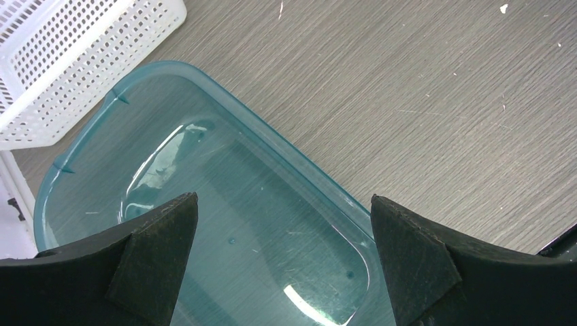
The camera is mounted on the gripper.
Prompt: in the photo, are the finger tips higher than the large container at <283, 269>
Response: Yes.

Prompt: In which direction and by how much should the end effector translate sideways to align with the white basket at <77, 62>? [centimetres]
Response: Seen from the wrist camera, the white basket at <77, 62> is offset from the fingertips by 22.1 cm left.

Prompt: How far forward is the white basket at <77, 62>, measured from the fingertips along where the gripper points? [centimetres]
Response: The forward offset of the white basket at <77, 62> from the gripper's fingertips along the gripper's pointing direction is 19.9 cm.

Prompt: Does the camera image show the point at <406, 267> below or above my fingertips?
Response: The point at <406, 267> appears below the fingertips in the camera image.

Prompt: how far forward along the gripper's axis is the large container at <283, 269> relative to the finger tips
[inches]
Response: The forward offset of the large container at <283, 269> from the gripper's fingertips along the gripper's pointing direction is 1.4 in.

